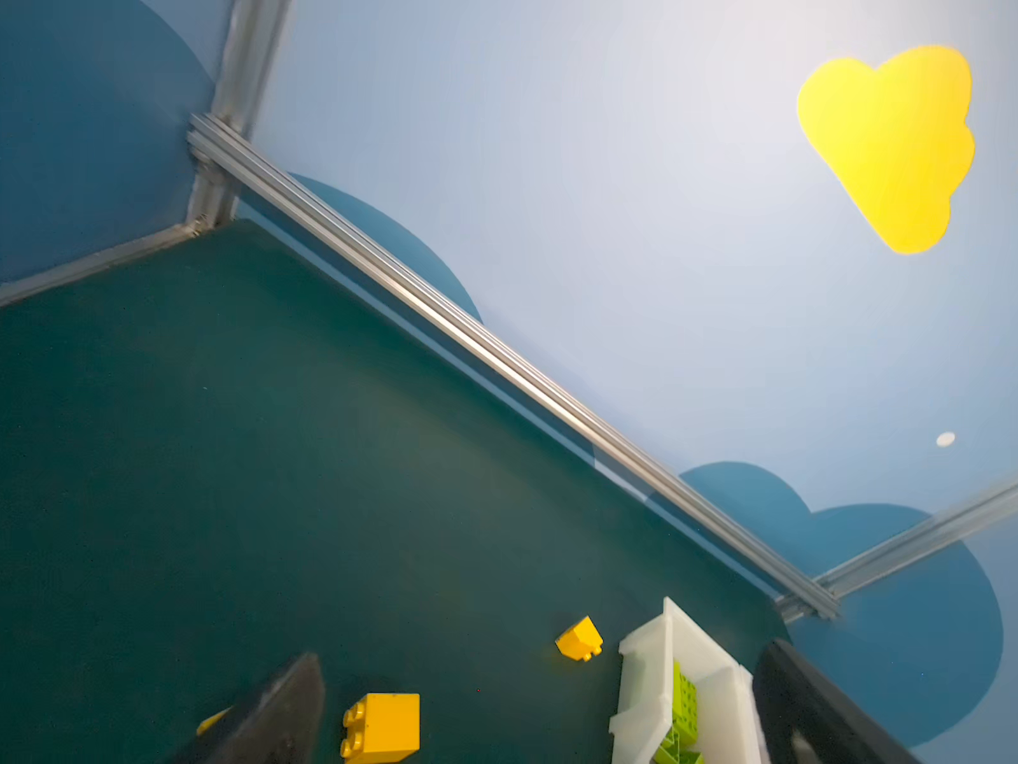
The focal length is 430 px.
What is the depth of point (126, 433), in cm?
31.4
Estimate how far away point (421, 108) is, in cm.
47.5
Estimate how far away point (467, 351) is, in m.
0.626
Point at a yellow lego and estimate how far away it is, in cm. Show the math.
Position in the image: (382, 720)
Endpoints: (346, 728), (418, 728)
Apparent size = 418 − 346 = 72 px
Physical size ≈ 4.6 cm
Distance = focal length × physical size / apparent size = 430 × 4.6 / 72 = 27.5 cm
